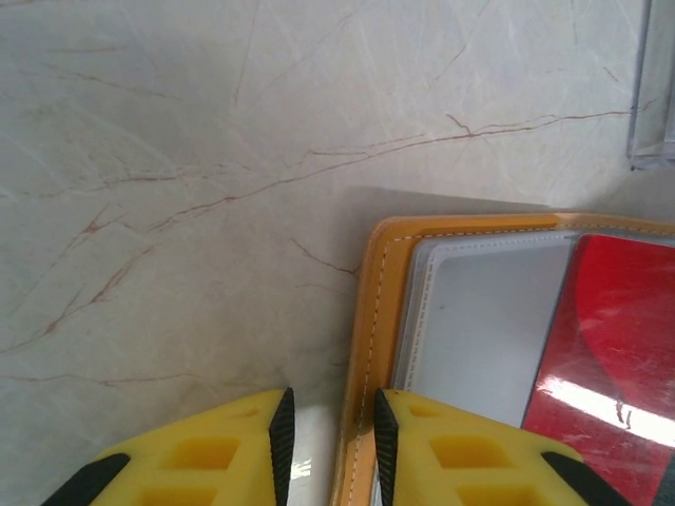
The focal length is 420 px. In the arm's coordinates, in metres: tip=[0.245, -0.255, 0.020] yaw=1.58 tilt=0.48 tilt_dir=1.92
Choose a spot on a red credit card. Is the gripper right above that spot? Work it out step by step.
Red credit card: pixel (603, 394)
Where the gripper would land: (333, 409)
Error right in the picture ≈ 0.067 m
Error up in the picture ≈ -0.006 m, after correcting for the viewing angle (in raw pixels, the point is above the landing spot)
Picture right, in the arm's axes = (cos(yaw), sin(yaw)) = (cos(1.58), sin(1.58)) = (-0.009, 1.000)
Picture up, in the arm's axes = (-sin(yaw), cos(yaw)) = (-1.000, -0.009)
Move = error right × picture right + error up × picture up = 0.067 × (-0.009, 1.000) + (-0.006) × (-1.000, -0.009) = (0.005, 0.067) m
Goal = tip + move = (0.245, -0.255) + (0.005, 0.067) = (0.250, -0.188) m
Distance to move = √(0.005² + 0.067²) = 0.067 m
Lined up (within 0.02 m)? 0.067 ≥ 0.02, so no
